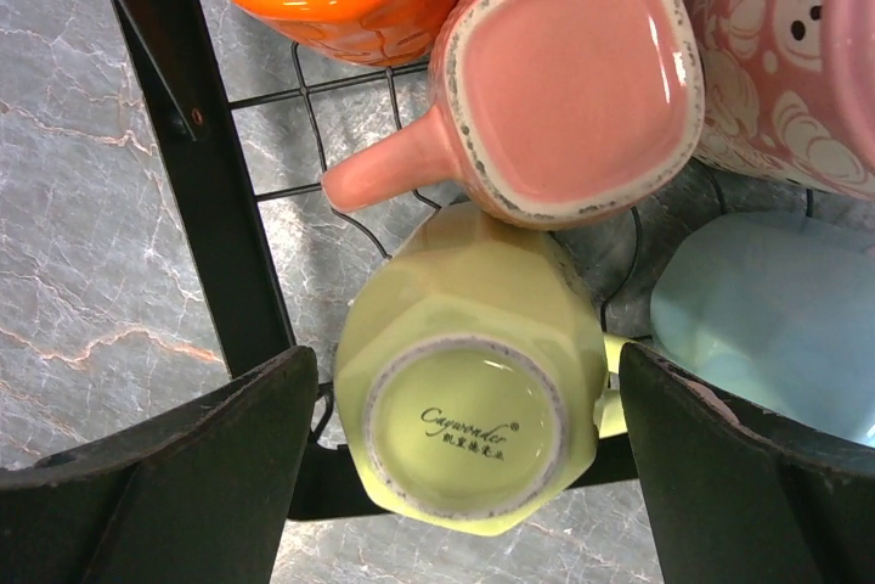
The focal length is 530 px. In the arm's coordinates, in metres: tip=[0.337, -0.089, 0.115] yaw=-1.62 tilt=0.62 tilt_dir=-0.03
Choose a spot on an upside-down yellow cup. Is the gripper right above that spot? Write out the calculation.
Upside-down yellow cup: pixel (470, 402)
Spot straight below the gripper: (464, 359)
Gap right in the image ≈ 0.003 m
Gap up in the image ≈ 0.002 m
Image right, in the arm's axes = (cos(yaw), sin(yaw)) = (cos(-1.62), sin(-1.62)) = (-0.049, -0.999)
Image up, in the arm's axes = (-sin(yaw), cos(yaw)) = (0.999, -0.049)
Move = gap right × image right + gap up × image up = 0.003 × (-0.049, -0.999) + 0.002 × (0.999, -0.049) = (0.002, -0.003) m
Target = tip + move = (0.337, -0.089) + (0.002, -0.003) = (0.339, -0.092) m
Length of the move = √(0.002² + (-0.003)²) = 0.004 m
Lined up (within 0.02 m)? 0.004 < 0.02, so yes
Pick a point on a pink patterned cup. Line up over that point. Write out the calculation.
Pink patterned cup: pixel (823, 97)
Spot straight below the gripper: (464, 359)
Gap right in the image ≈ 0.072 m
Gap up in the image ≈ 0.068 m
Image right, in the arm's axes = (cos(yaw), sin(yaw)) = (cos(-1.62), sin(-1.62)) = (-0.049, -0.999)
Image up, in the arm's axes = (-sin(yaw), cos(yaw)) = (0.999, -0.049)
Move = gap right × image right + gap up × image up = 0.072 × (-0.049, -0.999) + 0.068 × (0.999, -0.049) = (0.064, -0.075) m
Target = tip + move = (0.337, -0.089) + (0.064, -0.075) = (0.401, -0.164) m
Length of the move = √(0.064² + (-0.075)²) = 0.099 m
Lined up before the move (within 0.02 m)? 0.099 ≥ 0.02, so no
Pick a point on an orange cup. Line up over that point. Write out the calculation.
Orange cup: pixel (349, 24)
Spot straight below the gripper: (464, 359)
Gap right in the image ≈ -0.028 m
Gap up in the image ≈ 0.089 m
Image right, in the arm's axes = (cos(yaw), sin(yaw)) = (cos(-1.62), sin(-1.62)) = (-0.049, -0.999)
Image up, in the arm's axes = (-sin(yaw), cos(yaw)) = (0.999, -0.049)
Move = gap right × image right + gap up × image up = -0.028 × (-0.049, -0.999) + 0.089 × (0.999, -0.049) = (0.090, 0.024) m
Target = tip + move = (0.337, -0.089) + (0.090, 0.024) = (0.427, -0.065) m
Length of the move = √(0.090² + 0.024²) = 0.093 m
Lined up before the move (within 0.02 m)? 0.093 ≥ 0.02, so no
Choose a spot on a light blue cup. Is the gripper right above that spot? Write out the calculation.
Light blue cup: pixel (799, 316)
Spot straight below the gripper: (464, 359)
Gap right in the image ≈ 0.090 m
Gap up in the image ≈ 0.014 m
Image right, in the arm's axes = (cos(yaw), sin(yaw)) = (cos(-1.62), sin(-1.62)) = (-0.049, -0.999)
Image up, in the arm's axes = (-sin(yaw), cos(yaw)) = (0.999, -0.049)
Move = gap right × image right + gap up × image up = 0.090 × (-0.049, -0.999) + 0.014 × (0.999, -0.049) = (0.010, -0.091) m
Target = tip + move = (0.337, -0.089) + (0.010, -0.091) = (0.347, -0.180) m
Length of the move = √(0.010² + (-0.091)²) = 0.092 m
Lined up (within 0.02 m)? 0.092 ≥ 0.02, so no
